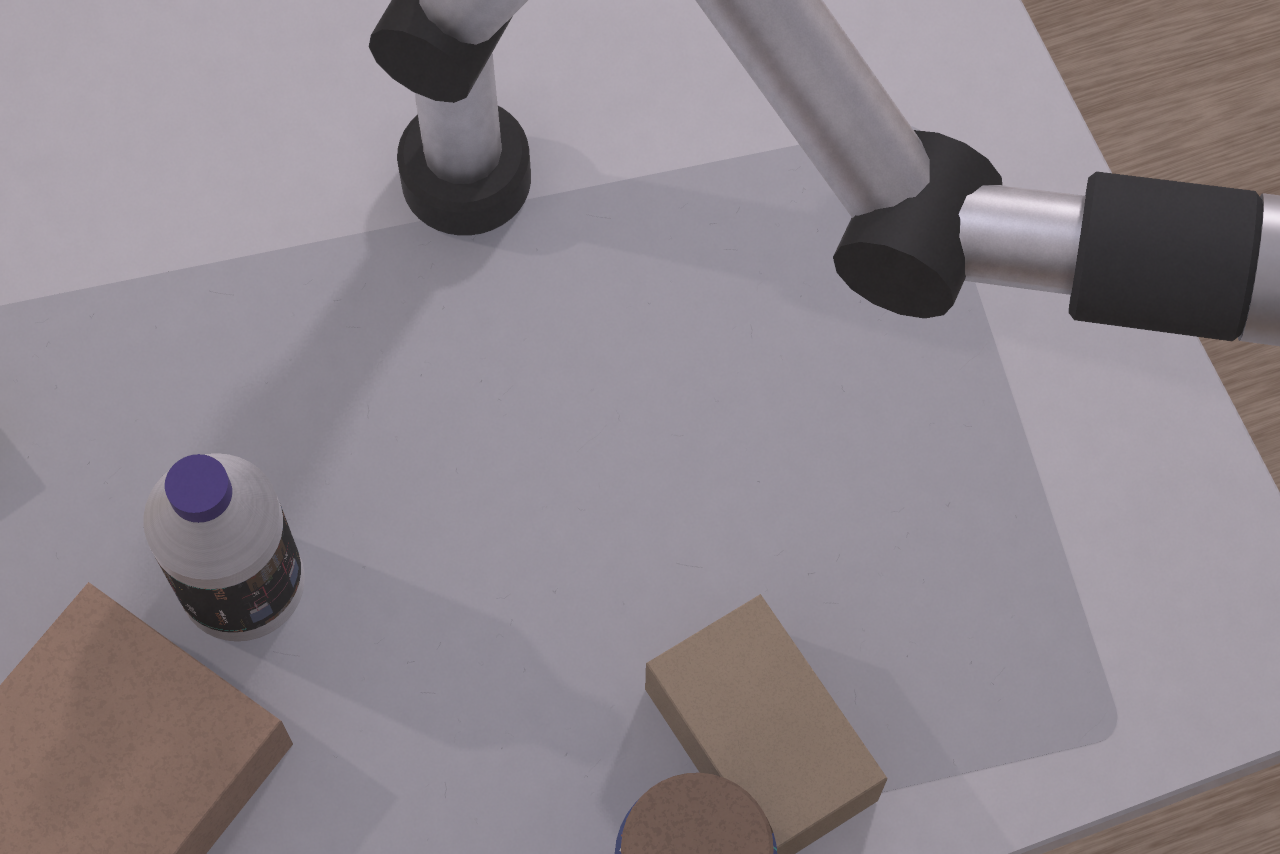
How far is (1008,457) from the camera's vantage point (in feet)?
3.991

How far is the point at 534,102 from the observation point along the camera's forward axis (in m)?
1.305

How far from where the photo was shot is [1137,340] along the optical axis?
124.6 cm

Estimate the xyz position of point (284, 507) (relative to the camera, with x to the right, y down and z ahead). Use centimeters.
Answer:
(-19.1, 4.3, 120.2)

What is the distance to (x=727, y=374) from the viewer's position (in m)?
1.235

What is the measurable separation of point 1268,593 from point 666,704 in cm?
33.0

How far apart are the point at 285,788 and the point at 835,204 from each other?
0.450 m

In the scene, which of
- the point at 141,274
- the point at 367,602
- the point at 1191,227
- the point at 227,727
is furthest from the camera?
the point at 141,274

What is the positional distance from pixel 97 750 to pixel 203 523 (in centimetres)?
13.3

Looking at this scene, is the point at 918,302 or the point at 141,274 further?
the point at 141,274

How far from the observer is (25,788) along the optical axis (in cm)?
109.4

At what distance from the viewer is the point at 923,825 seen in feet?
3.725

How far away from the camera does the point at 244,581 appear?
3.601 feet

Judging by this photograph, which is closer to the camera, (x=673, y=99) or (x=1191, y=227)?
(x=1191, y=227)

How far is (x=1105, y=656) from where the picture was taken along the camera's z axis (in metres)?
1.172

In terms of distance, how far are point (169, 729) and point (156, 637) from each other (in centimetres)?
4.9

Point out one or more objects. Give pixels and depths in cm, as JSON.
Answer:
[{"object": "box", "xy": [765, 724], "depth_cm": 110.7}]

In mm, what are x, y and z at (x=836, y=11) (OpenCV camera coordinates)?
(117, -248, 1331)
